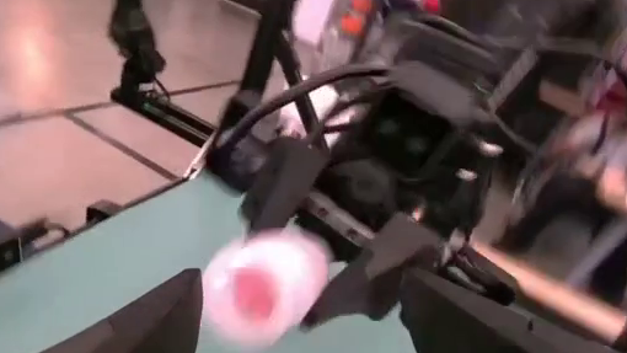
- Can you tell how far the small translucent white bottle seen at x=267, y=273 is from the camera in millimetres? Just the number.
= 131
